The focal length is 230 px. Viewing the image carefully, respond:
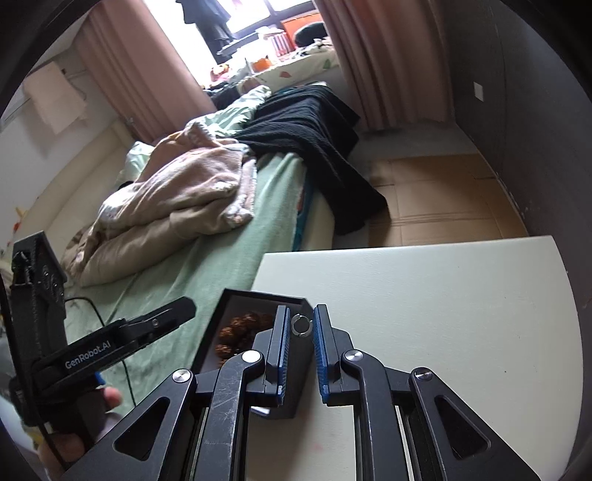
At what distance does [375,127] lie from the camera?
123.9cm

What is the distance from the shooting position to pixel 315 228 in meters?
0.62

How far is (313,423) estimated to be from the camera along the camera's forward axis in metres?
0.17

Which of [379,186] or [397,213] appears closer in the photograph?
[397,213]

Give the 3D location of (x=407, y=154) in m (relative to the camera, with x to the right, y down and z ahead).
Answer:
(0.589, -0.543, 1.056)

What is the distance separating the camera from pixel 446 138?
1.02 m

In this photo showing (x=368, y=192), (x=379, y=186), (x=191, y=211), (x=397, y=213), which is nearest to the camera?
(x=191, y=211)

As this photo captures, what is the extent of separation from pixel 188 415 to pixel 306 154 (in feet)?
2.03

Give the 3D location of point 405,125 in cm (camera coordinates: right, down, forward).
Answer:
(69.2, -83.7, 119.5)

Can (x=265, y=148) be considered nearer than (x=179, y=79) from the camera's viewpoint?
Yes

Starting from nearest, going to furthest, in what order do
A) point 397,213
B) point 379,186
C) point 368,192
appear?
point 368,192 → point 397,213 → point 379,186

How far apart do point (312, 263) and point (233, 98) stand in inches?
63.69

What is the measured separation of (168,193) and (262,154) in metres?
0.27

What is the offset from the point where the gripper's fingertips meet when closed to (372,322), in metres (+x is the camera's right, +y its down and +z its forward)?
(0.074, 0.033, 0.090)

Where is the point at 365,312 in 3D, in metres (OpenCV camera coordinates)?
(0.069, 0.061, 0.229)

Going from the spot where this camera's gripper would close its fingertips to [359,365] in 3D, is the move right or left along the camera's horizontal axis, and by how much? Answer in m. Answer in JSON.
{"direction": "right", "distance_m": 0.020}

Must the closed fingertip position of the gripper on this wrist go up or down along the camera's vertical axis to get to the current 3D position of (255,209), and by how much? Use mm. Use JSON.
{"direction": "up", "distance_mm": 126}

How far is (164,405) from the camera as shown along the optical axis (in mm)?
51

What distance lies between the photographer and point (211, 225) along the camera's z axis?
1.344 feet

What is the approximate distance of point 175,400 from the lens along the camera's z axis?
0.05 meters

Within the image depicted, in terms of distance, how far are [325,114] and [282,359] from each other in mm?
972

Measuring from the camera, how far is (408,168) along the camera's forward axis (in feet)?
3.24

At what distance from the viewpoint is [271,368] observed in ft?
0.25

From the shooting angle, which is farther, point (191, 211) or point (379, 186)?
point (379, 186)

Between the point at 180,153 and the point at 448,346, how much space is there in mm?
724

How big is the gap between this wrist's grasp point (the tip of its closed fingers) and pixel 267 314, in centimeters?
10.5

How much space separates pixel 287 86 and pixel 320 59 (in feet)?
0.96
